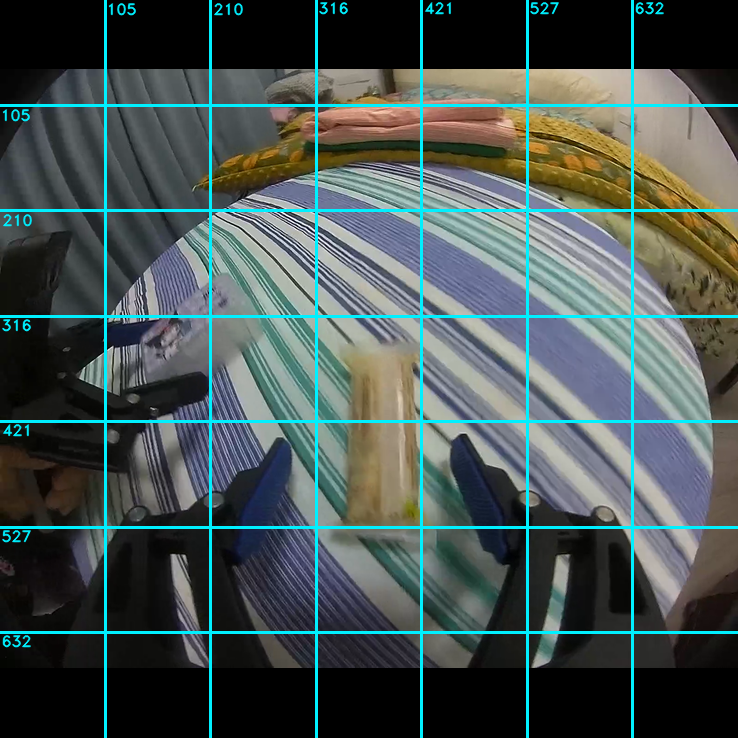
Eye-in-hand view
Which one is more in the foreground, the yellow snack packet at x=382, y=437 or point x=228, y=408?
Should be the yellow snack packet at x=382, y=437.

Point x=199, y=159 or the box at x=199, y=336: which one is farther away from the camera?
Probably point x=199, y=159.

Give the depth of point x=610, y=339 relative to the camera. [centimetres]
Looks like 14.9 centimeters.

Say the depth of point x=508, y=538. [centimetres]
6.1 centimeters.

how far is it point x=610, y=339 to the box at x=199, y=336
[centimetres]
approx 28.4 centimeters

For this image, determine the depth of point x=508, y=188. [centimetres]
I'd say 28.7 centimeters.

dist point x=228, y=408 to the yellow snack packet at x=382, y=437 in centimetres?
That's roughly 10.5 centimeters.

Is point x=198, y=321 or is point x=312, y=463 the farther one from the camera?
It's point x=198, y=321.

